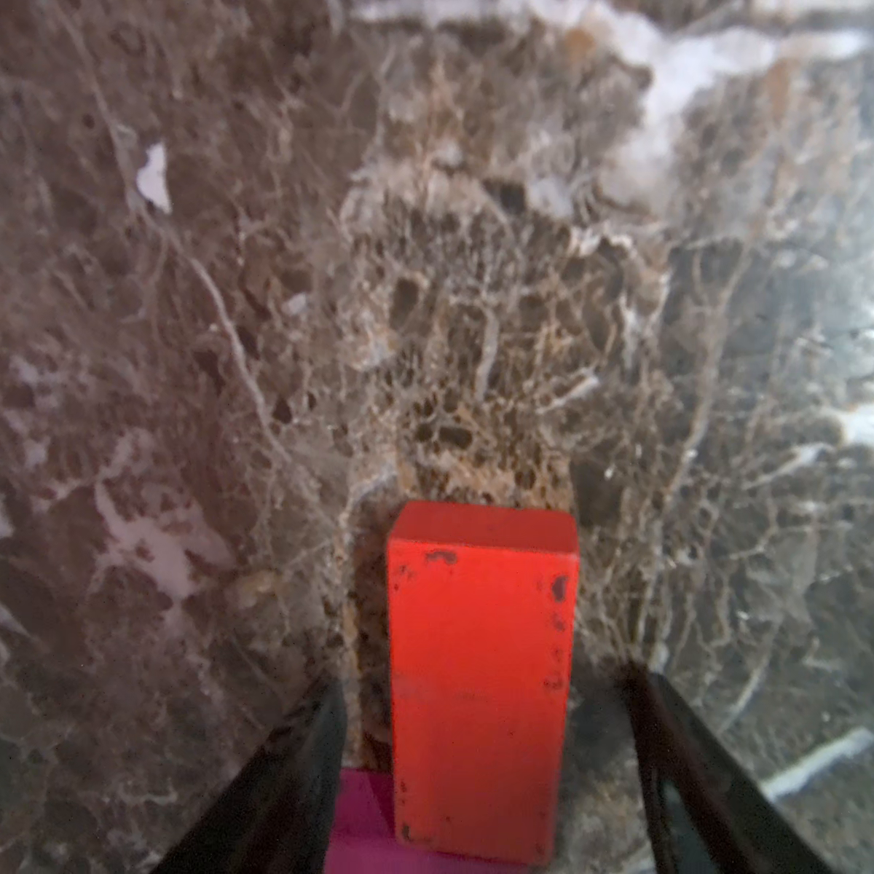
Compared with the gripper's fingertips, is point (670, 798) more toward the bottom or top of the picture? Bottom
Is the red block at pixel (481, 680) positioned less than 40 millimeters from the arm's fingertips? Yes
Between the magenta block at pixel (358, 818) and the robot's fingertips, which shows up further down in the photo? The magenta block at pixel (358, 818)
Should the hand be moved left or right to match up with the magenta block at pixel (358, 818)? Left
